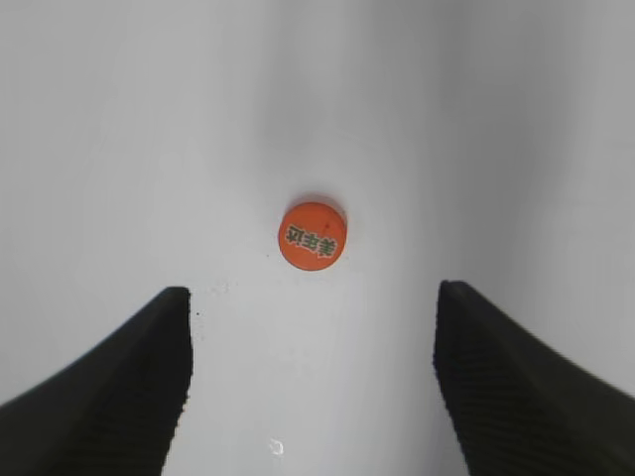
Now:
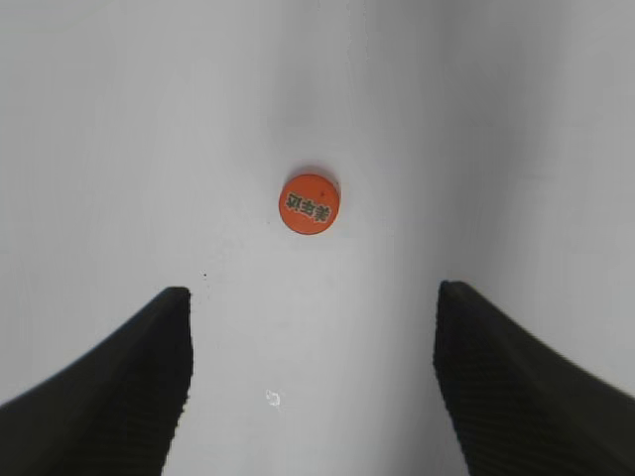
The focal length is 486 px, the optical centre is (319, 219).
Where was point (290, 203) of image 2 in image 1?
[290, 237]
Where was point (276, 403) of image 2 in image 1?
[279, 451]
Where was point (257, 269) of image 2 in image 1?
[256, 307]
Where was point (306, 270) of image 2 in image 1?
[309, 307]
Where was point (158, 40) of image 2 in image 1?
[141, 57]
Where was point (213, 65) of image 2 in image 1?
[203, 85]
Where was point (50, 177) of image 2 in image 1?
[26, 209]
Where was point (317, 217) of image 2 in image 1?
[322, 252]
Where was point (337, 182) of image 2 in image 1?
[344, 211]
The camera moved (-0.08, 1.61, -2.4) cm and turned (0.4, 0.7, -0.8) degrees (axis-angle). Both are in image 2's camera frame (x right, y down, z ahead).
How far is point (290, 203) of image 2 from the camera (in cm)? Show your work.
Match in image 1: (290, 237)
Lens distortion: small
Corrected for the turn = (290, 237) rotated by (-0.4, -0.7, 0.8) degrees = (284, 240)
Shift in y = 240 - 203 = 37 px
Pixels from centre = 240 - 219 = 21 px
Depth = (focal length * move down - pixels from centre * move ahead) / shift = (486 * 1.61 - 21 * (-2.4)) / 37 = (782.46 - (-50.4)) / 37 = 832.86 / 37 = 22.5 cm
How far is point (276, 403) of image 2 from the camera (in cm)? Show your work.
Match in image 1: (279, 451)
Lens distortion: small
Corrected for the turn = (279, 451) rotated by (-0.4, -0.7, 0.8) degrees = (270, 455)
Shift in y = 455 - 403 = 52 px
Pixels from centre = 455 - 219 = 236 px
Depth = (focal length * move down - pixels from centre * move ahead) / shift = (486 * 1.61 - 236 * (-2.4)) / 52 = (782.46 - (-566.4)) / 52 = 1348.86 / 52 = 25.9 cm
